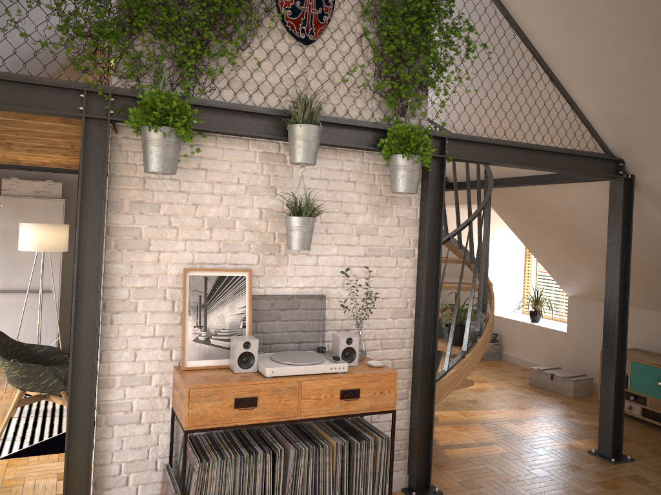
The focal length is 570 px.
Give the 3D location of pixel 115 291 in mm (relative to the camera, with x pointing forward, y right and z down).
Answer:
(3234, -1217, 384)

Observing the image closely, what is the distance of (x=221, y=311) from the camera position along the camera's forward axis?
3.41 m

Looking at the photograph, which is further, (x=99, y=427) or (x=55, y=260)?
(x=55, y=260)

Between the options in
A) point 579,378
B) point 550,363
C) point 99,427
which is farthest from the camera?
point 550,363

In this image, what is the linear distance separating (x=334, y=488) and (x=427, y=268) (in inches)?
61.5

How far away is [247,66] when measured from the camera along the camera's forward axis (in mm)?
3531

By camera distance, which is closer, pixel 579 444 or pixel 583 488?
pixel 583 488

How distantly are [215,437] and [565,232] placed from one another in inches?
176

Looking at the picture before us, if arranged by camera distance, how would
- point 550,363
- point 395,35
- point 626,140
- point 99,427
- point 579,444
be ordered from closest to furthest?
point 99,427 → point 395,35 → point 626,140 → point 579,444 → point 550,363

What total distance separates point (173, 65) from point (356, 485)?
2692 mm

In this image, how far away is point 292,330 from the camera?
3643 mm

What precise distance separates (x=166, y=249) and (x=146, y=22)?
1279mm

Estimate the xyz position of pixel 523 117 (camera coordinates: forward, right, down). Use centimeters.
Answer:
(516, 174, -95)

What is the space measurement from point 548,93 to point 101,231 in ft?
11.8

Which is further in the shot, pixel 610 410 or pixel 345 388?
pixel 610 410

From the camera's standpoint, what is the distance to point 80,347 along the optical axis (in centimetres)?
313

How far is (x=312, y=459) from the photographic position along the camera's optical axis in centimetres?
327

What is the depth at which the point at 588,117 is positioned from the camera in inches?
182

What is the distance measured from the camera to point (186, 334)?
330 cm

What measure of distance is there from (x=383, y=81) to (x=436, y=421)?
2.53 metres

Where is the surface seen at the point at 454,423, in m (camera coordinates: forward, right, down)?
(5.46, 1.18, 1.92)

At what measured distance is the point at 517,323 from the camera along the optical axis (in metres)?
8.18

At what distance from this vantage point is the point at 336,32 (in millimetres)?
3775
